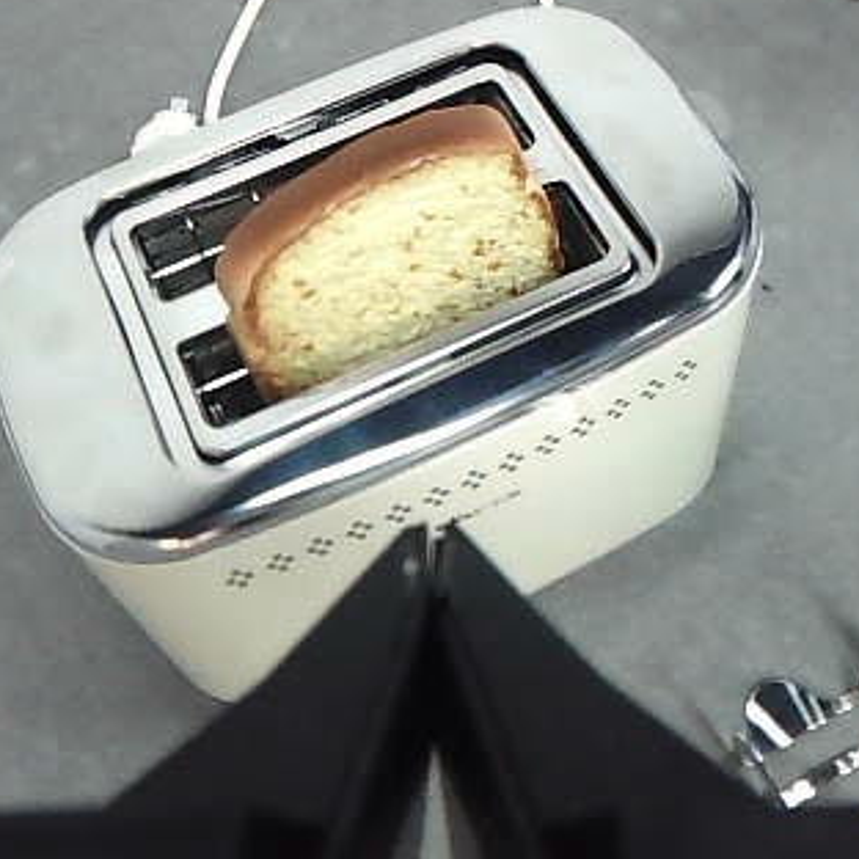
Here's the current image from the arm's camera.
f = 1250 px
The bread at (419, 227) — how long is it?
around 100 millimetres
